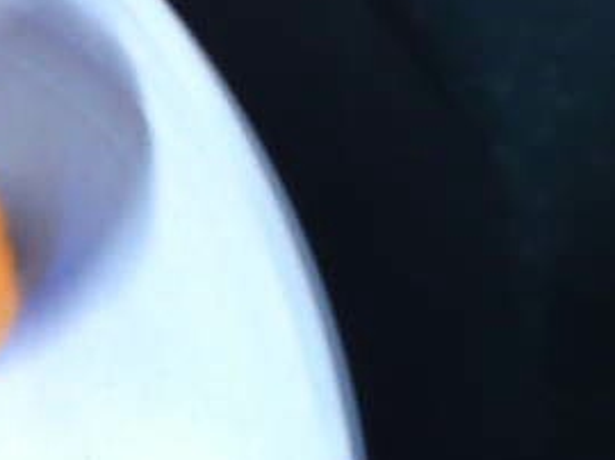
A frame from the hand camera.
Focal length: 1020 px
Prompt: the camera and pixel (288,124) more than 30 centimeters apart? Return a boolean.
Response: false

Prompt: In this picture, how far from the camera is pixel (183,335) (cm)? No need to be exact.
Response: roughly 14 centimeters

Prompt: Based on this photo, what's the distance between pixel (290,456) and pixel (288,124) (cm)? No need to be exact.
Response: roughly 4 centimeters

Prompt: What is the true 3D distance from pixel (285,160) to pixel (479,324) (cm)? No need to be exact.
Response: roughly 3 centimeters

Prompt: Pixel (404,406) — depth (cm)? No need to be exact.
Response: roughly 13 centimeters

